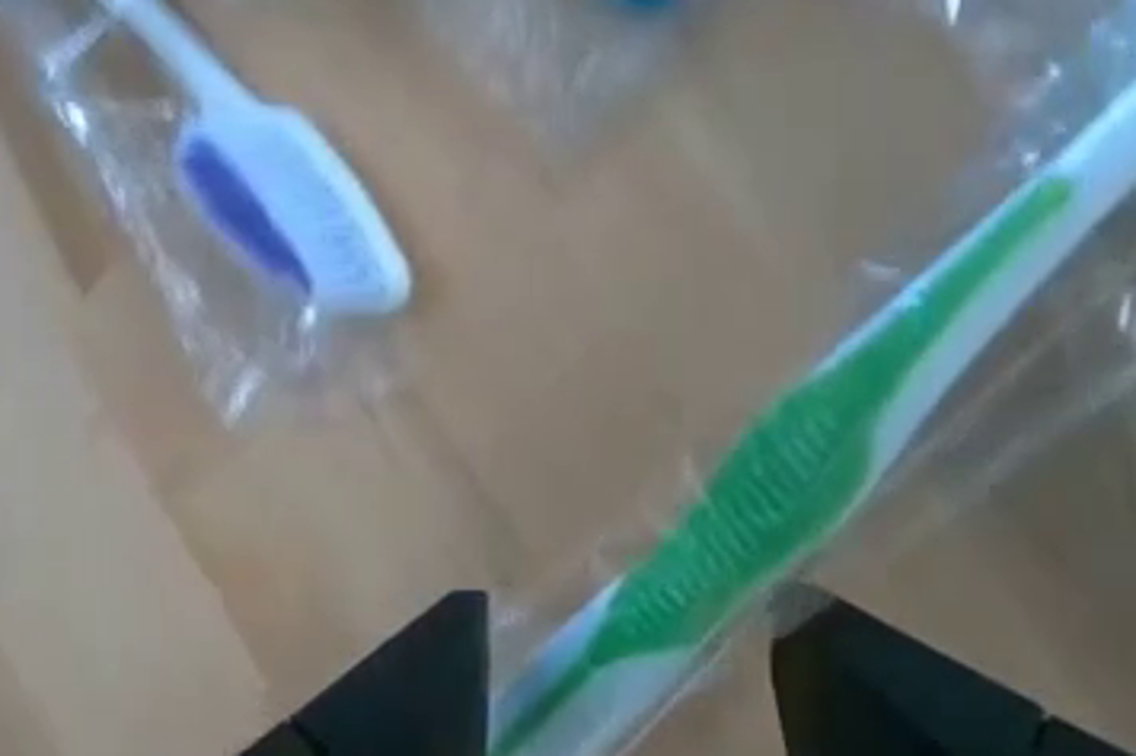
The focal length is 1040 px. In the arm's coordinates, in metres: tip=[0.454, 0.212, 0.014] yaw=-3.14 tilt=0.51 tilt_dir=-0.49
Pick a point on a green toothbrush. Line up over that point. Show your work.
Green toothbrush: at (767, 496)
Spot straight below the gripper: (664, 611)
Error right in the picture ≈ 0.011 m
Error up in the picture ≈ 0.014 m
Picture right, in the arm's axes = (cos(yaw), sin(yaw)) = (cos(-3.14), sin(-3.14)) = (-1.000, -0.002)
Picture up, in the arm's axes = (-sin(yaw), cos(yaw)) = (0.002, -1.000)
Move = error right × picture right + error up × picture up = 0.011 × (-1.000, -0.002) + 0.014 × (0.002, -1.000) = (-0.011, -0.014) m
Target = tip + move = (0.454, 0.212) + (-0.011, -0.014) = (0.443, 0.198) m
Distance to move = √((-0.011)² + (-0.014)²) = 0.018 m
Lined up before the move (within 0.02 m)? 0.018 < 0.02, so yes
